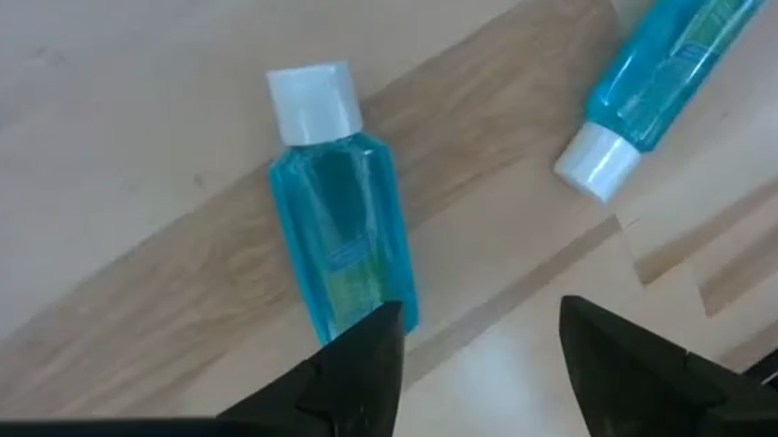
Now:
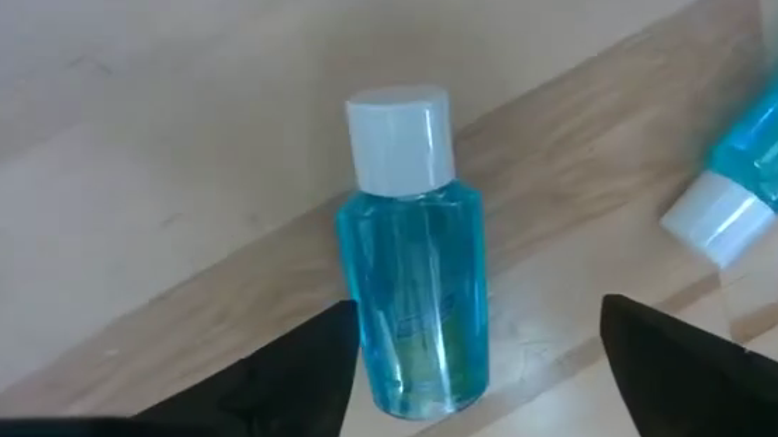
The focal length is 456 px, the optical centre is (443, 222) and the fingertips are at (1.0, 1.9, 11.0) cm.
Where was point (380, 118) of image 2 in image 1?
[295, 80]
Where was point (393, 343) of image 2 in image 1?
[327, 279]
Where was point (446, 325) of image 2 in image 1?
[369, 256]
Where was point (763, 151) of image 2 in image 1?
[624, 101]
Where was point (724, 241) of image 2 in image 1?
[602, 178]
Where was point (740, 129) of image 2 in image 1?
[606, 82]
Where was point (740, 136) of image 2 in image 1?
[605, 89]
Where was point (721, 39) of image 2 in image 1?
[582, 11]
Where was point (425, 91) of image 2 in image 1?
[331, 59]
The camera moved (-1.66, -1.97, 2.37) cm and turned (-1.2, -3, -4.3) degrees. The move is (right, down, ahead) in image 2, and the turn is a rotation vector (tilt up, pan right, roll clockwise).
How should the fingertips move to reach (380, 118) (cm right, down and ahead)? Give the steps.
Same point in image 1: (295, 80)
Lens distortion: small
With the camera's turn undone = (295, 80) rotated by (1.2, 3, 4.3) degrees = (331, 62)
Disparity in y = 62 − 118 = -56 px
Pixels from centre = 62 − 222 = -160 px
Depth = (focal length × move down − pixels from centre × move ahead) / disparity = (456 × (-1.97) − (-160) × 2.37) / (-56) = (-898.32 − (-379.2)) / (-56) = -519.12 / (-56) = 9.3 cm
Right of the camera = (x − centre x) × depth / focal length = (380 − 443) × 9.3 / 456 = -1.3 cm
Down from the camera = (y − centre y) × depth / focal length = (118 − 222) × 9.3 / 456 = -2.1 cm
Offset = (right, down, depth) − fingertips = (-1.3, -2.1, 9.3) − (1.0, 1.9, 11.0) = (-2.3, -4.0, -1.7) cm
Between the fingers? no
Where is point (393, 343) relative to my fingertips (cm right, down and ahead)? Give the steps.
Same point in image 1: (327, 279)
Lens distortion: small
With the camera's turn undone = (327, 279) rotated by (1.2, 3, 4.3) degrees = (349, 261)
Disparity in y = 261 − 343 = -82 px
Pixels from centre = 261 − 222 = 39 px
Depth = (focal length × move down − pixels from centre × move ahead) / disparity = (456 × (-1.97) − 39 × 2.37) / (-82) = (-898.32 − 92.43) / (-82) = -990.75 / (-82) = 12.1 cm
Right of the camera = (x − centre x) × depth / focal length = (393 − 443) × 12.1 / 456 = -1.3 cm
Down from the camera = (y − centre y) × depth / focal length = (343 − 222) × 12.1 / 456 = 3.2 cm
Offset = (right, down, depth) − fingertips = (-1.3, 3.2, 12.1) − (1.0, 1.9, 11.0) = (-2.3, 1.3, 1.1) cm
Between the fingers? maybe
